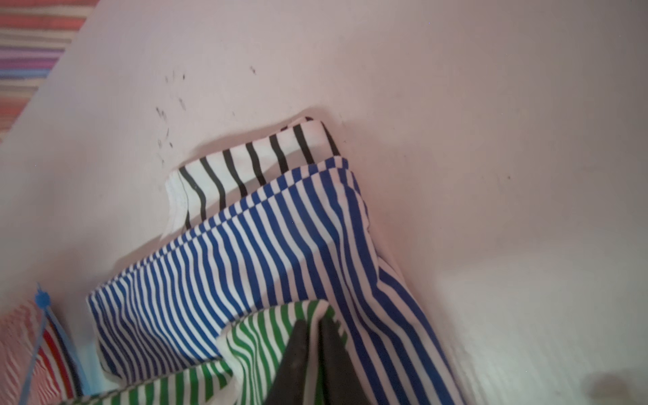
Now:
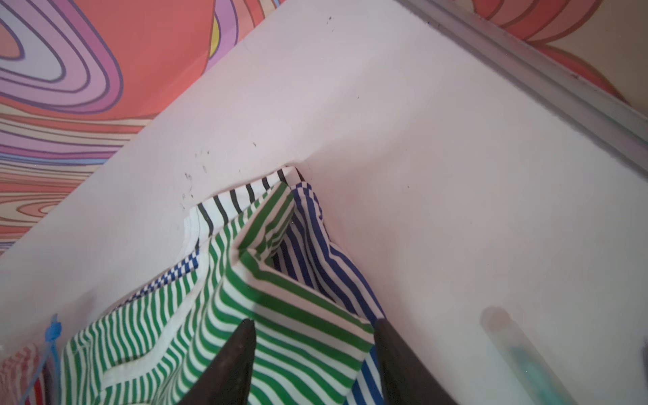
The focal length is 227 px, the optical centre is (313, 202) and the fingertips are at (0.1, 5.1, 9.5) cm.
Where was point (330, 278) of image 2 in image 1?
[379, 318]
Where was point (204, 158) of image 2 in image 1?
[179, 86]
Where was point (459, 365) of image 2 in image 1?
out of view
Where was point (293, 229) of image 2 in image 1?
[324, 236]
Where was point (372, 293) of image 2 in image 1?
[436, 340]
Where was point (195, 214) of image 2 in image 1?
[178, 181]
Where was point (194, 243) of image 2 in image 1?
[183, 216]
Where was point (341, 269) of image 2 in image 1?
[394, 306]
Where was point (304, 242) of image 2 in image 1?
[342, 260]
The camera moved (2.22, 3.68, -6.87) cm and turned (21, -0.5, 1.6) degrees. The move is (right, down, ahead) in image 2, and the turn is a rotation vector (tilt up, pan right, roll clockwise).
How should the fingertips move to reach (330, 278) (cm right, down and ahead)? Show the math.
In image 1: (379, 318)
Lens distortion: small
Corrected for the turn = (379, 318) rotated by (-21, 0.5, -1.6) degrees = (409, 452)
Shift in y = 452 - 278 = 174 px
Pixels from centre = 452 - 202 = 250 px
Depth = (focal length * move down - pixels from centre * move ahead) / shift = (227 * 3.68 - 250 * (-6.87)) / 174 = (835.36 - (-1717.5)) / 174 = 2552.86 / 174 = 14.7 cm
Right of the camera ≈ 1.1 cm
Down from the camera ≈ 4.6 cm
From the fingertips = (right, down, depth) - fingertips = (1.1, 4.6, 14.7) - (0.1, 5.1, 9.5) = (1.0, -0.5, 5.2) cm
If I closed now, would that point be between the fingertips? no
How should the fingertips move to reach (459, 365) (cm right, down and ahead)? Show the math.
In image 1: out of view, so can't triangulate
Depth by eye ≈ 13.1 cm
Right of the camera ≈ 8.5 cm
Down from the camera ≈ 8.8 cm
From the fingertips = (right, down, depth) - fingertips = (8.5, 8.8, 13.1) - (0.1, 5.1, 9.5) = (8.4, 3.7, 3.6) cm
If I closed now, would that point be between the fingertips? no
